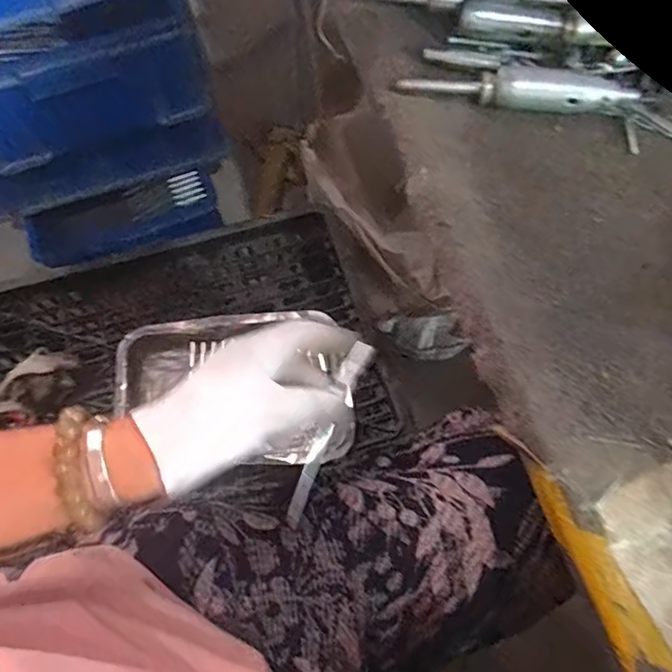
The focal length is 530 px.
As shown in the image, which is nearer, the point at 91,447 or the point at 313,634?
the point at 91,447

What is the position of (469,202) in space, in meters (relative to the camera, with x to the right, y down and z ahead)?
(0.081, -0.081, 0.321)

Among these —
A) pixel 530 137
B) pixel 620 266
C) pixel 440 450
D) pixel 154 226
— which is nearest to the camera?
pixel 620 266

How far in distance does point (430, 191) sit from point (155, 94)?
0.51 meters

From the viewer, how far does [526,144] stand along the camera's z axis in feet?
1.13

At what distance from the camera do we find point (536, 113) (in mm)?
356

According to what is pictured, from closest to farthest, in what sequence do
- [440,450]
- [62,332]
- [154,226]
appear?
[440,450] → [62,332] → [154,226]

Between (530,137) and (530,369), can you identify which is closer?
(530,369)

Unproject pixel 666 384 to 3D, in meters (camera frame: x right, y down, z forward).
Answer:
(0.179, 0.026, 0.284)

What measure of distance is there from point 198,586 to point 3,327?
1.490 feet

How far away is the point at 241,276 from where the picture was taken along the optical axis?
68.5cm

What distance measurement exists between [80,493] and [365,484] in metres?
0.19

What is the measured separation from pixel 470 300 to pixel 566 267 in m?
0.06

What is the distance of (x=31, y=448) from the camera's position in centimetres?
29.1

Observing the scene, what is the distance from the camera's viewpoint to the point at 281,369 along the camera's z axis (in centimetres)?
34.4

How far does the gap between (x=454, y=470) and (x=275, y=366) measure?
5.75 inches

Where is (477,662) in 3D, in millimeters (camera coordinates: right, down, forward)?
(172, 396, 639)

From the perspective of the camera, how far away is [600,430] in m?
0.27

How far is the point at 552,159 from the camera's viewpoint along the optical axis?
1.119 ft

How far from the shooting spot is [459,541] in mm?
345

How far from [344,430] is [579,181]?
1.119ft

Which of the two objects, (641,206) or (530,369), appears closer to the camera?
(530,369)

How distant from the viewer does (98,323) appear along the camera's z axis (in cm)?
65.6
